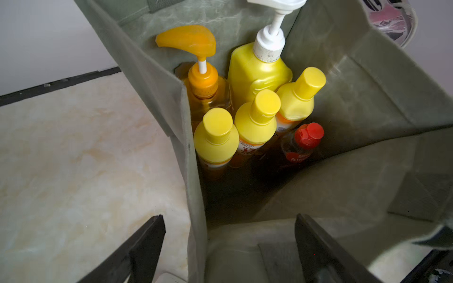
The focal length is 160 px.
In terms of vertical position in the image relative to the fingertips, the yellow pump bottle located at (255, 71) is further up.
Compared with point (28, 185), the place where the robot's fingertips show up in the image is lower.
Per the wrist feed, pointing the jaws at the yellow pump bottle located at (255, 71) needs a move up.
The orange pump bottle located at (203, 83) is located 13.5cm from the end effector's fingertips.
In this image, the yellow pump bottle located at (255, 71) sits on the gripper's right.
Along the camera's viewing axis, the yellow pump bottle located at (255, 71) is 19.9cm out.
